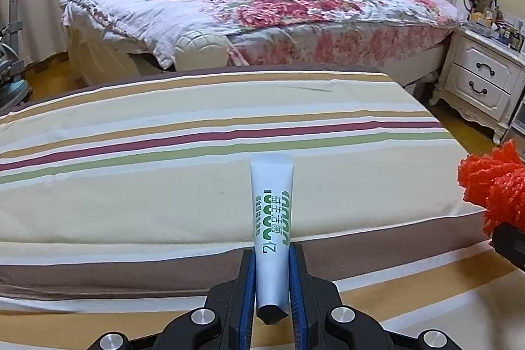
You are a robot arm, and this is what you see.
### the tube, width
0.6 inches

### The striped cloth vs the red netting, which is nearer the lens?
The red netting

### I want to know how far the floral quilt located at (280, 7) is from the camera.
24.7 inches

